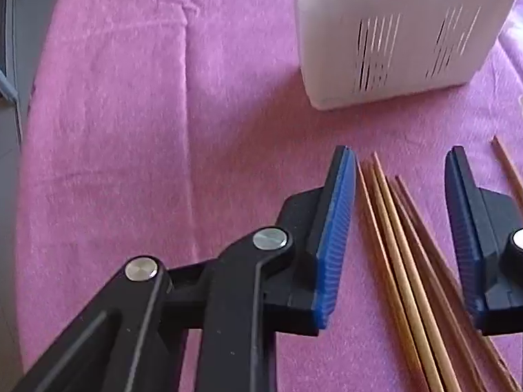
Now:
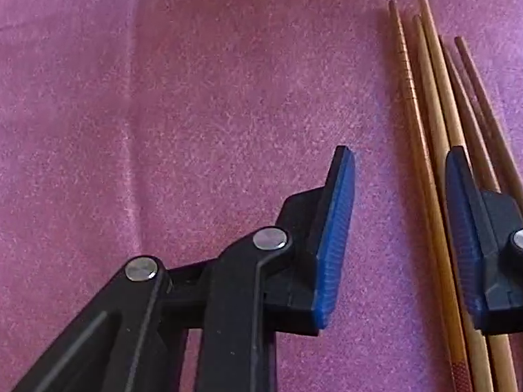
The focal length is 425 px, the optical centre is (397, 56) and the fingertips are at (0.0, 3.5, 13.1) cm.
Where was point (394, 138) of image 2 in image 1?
[363, 241]
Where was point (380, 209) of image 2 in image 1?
[357, 279]
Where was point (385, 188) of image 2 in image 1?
[360, 269]
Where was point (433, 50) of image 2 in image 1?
[381, 186]
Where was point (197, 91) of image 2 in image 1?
[238, 218]
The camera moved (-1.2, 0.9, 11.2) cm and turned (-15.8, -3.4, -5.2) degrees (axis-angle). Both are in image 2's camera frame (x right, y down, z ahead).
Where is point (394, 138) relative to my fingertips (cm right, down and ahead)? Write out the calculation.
In image 1: (363, 241)
Lens distortion: too large to triangulate
Depth ~ 15.8 cm
Right of the camera = (x - centre x) * depth / focal length = (394 - 397) * 15.8 / 425 = -0.1 cm
Down from the camera = (y - centre y) * depth / focal length = (138 - 56) * 15.8 / 425 = 3.0 cm
Offset = (right, down, depth) - fingertips = (-0.1, 3.0, 15.8) - (0.0, 3.5, 13.1) = (-0.1, -0.5, 2.7) cm
Is that point where the fingertips would close? no
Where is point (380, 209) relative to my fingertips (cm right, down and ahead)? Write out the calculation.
In image 1: (357, 279)
Lens distortion: too large to triangulate
Depth ~ 14.7 cm
Right of the camera ~ -0.6 cm
Down from the camera ~ 5.5 cm
Offset = (right, down, depth) - fingertips = (-0.6, 5.5, 14.7) - (0.0, 3.5, 13.1) = (-0.6, 2.0, 1.6) cm
Is that point where the fingertips would close? no
